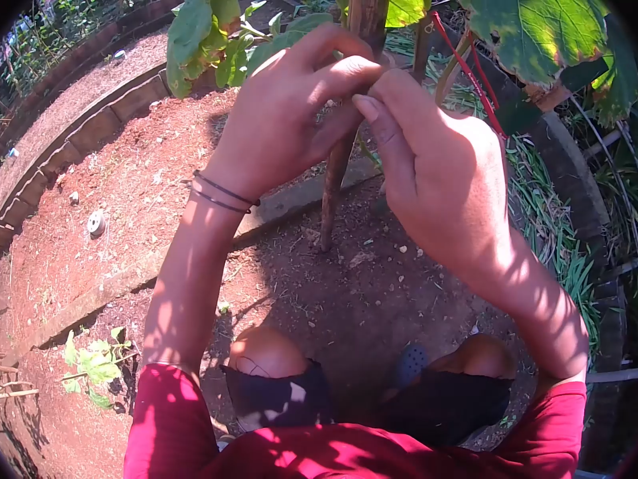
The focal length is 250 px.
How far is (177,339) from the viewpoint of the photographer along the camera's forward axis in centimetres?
21.7

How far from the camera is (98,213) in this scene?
0.731m

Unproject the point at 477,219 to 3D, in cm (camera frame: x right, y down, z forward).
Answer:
(8.5, -1.1, 11.2)

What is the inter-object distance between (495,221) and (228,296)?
0.704 meters

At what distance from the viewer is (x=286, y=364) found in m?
0.286

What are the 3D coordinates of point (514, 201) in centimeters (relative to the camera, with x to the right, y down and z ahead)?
(106.1, -21.2, 100.1)

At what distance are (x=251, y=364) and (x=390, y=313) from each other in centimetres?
55.7

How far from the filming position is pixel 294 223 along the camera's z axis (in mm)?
760

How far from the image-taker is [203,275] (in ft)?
0.678

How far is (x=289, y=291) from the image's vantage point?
0.717m

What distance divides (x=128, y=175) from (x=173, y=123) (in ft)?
1.041

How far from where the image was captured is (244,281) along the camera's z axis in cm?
71.1

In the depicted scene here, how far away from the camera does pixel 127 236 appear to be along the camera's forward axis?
744 millimetres

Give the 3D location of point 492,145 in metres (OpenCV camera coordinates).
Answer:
(0.093, -0.051, 0.100)

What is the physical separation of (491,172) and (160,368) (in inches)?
13.18

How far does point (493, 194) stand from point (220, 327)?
73.3 centimetres

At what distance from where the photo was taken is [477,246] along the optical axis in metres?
0.120
